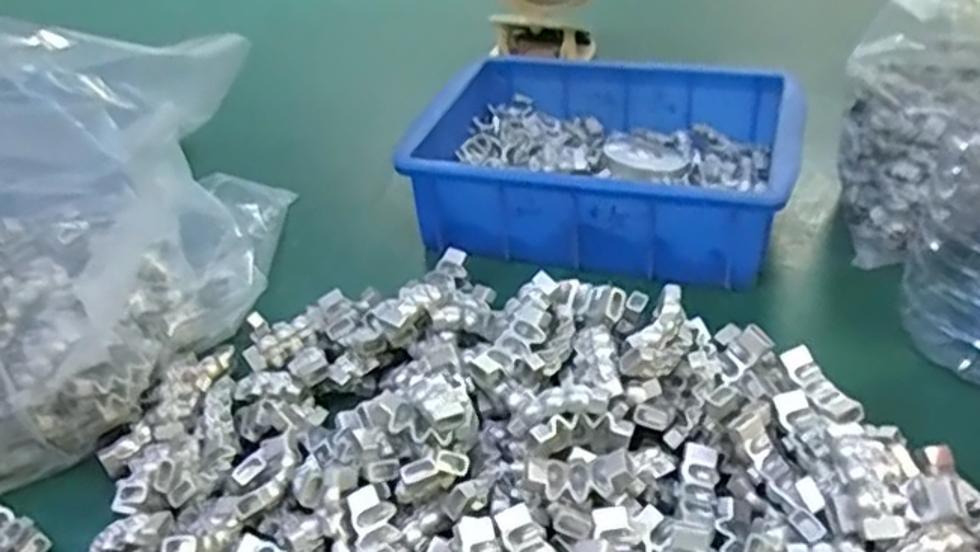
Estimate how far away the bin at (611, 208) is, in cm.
57.9
